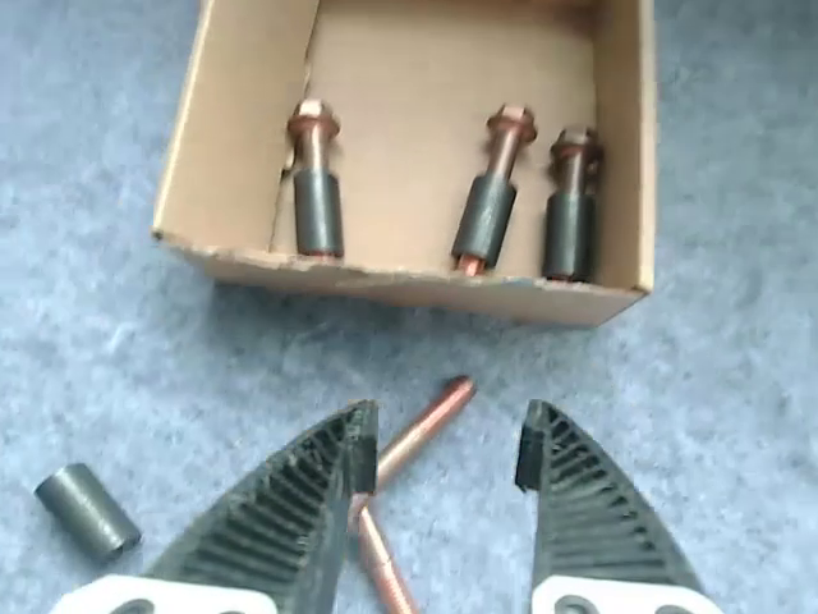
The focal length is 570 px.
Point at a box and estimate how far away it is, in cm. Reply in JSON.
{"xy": [413, 73], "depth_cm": 25.0}
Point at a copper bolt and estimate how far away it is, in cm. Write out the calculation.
Position in the image: (313, 127)
Opposite edges: (301, 163), (321, 101)
Size in pixels = √((321 - 301)² + (163 - 101)²) = 65 px
True size ≈ 2.6 cm
Depth = focal length · true size / size in pixels = 570 · 2.6 / 65 = 22.8 cm
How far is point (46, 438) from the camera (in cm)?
21.0
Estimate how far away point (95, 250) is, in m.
0.23
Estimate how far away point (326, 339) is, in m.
0.22
